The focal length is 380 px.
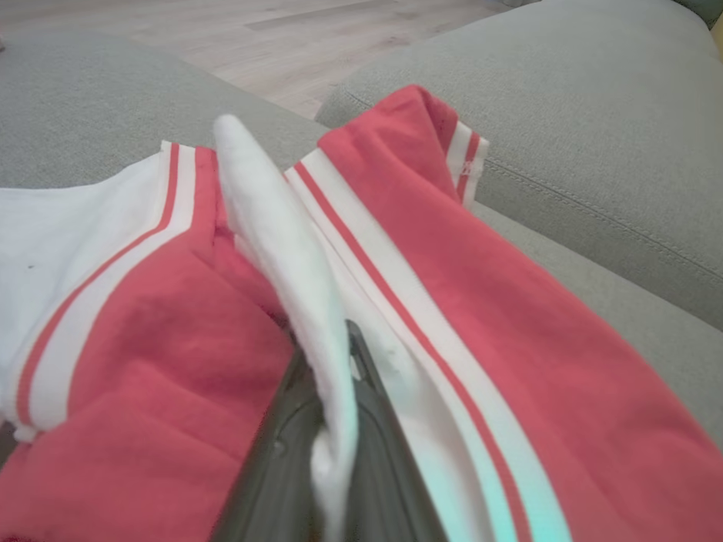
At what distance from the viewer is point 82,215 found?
151 millimetres

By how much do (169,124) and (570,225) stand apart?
1.143ft

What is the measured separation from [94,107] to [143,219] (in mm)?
153

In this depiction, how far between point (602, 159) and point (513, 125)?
0.091 meters

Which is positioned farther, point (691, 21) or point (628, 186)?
point (691, 21)

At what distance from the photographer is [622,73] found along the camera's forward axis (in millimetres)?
576

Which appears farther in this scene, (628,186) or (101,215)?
(628,186)

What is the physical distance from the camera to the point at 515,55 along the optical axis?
54.7 centimetres

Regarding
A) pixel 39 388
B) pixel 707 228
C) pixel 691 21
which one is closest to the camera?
pixel 39 388

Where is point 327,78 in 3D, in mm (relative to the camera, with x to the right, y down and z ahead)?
(-118, -653, 1335)

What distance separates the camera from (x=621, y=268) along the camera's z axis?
0.364 m

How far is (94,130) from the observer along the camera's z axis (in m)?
0.215

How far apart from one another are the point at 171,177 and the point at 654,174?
43.1 centimetres

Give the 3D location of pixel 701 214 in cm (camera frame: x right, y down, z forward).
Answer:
(30.9, -5.1, 36.8)

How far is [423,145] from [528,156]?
0.970ft

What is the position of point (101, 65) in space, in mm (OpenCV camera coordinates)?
(-207, -164, 293)

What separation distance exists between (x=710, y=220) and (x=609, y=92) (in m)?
0.219

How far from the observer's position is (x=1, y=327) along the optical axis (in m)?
0.106

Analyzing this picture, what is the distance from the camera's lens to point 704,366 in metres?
0.188

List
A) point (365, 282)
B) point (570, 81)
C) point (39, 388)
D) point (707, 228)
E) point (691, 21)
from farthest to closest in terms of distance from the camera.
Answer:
point (691, 21) > point (570, 81) > point (707, 228) > point (365, 282) > point (39, 388)

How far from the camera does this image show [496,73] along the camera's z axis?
1.585ft

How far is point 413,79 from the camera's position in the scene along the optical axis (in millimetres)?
449

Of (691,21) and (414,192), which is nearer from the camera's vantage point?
(414,192)
